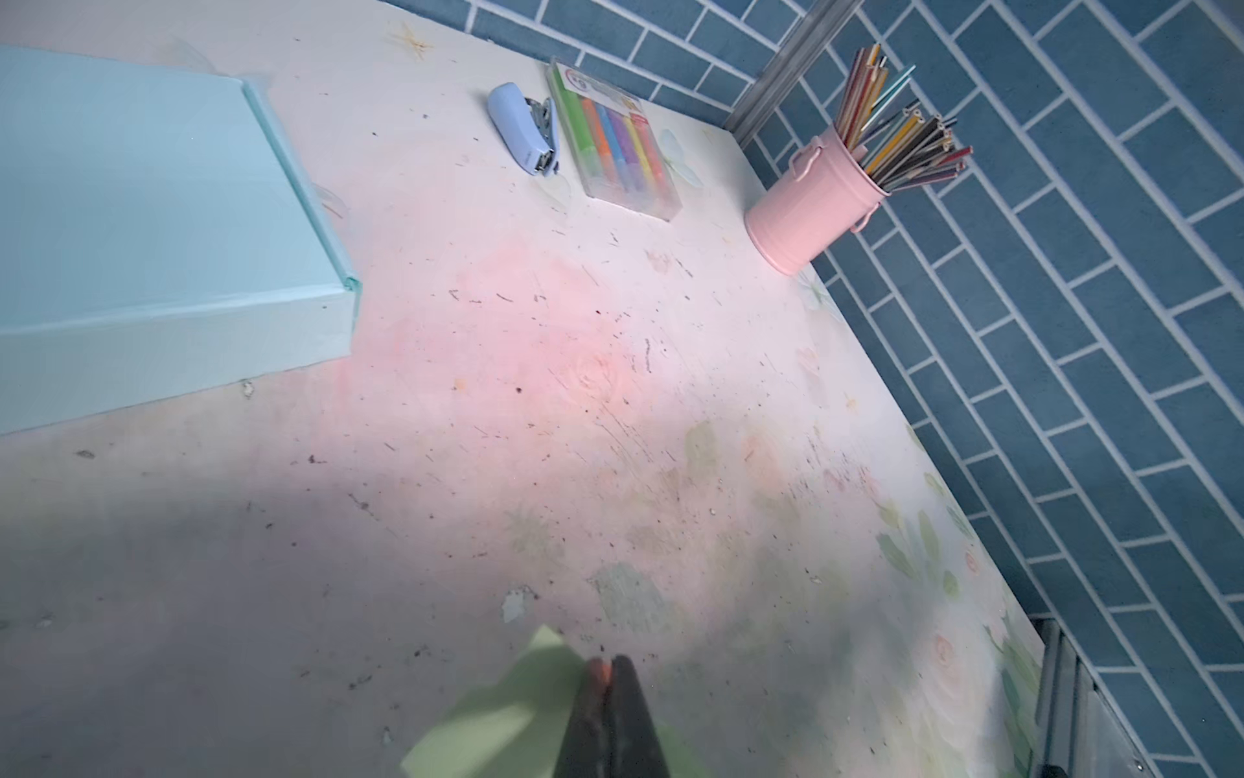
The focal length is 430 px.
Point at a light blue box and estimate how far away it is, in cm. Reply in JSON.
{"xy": [179, 277], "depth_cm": 14.1}
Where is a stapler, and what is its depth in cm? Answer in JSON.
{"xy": [525, 120], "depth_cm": 31.7}
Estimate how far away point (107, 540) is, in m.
0.138
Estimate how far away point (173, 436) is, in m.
0.157
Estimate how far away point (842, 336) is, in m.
0.543
